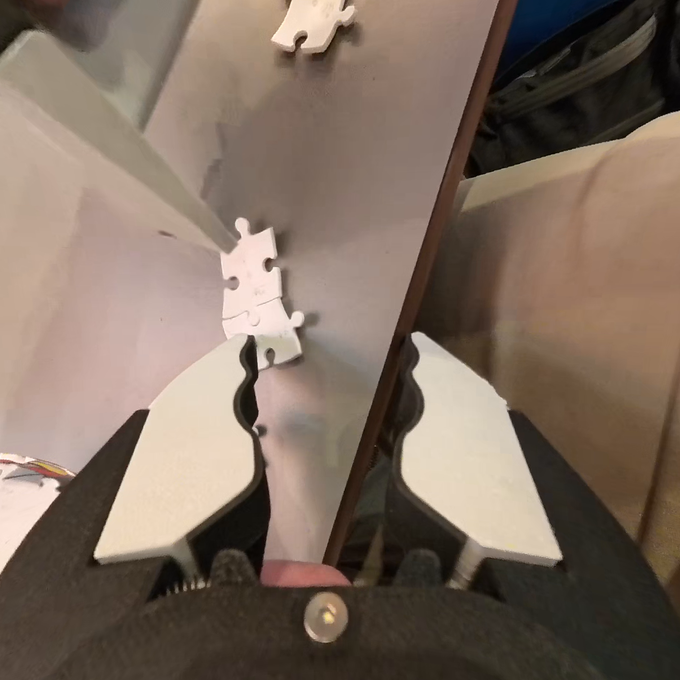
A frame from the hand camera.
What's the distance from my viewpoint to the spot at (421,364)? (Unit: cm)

About 10.8 cm.

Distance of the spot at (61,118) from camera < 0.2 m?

yep

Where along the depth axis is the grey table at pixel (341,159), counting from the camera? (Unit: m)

The grey table at pixel (341,159) sits about 0.137 m away.

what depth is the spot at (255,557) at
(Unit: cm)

13.8 cm.

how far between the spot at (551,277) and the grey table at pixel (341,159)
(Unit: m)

About 0.096 m apart.

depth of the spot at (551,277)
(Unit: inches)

Estimated at 6.0 in.

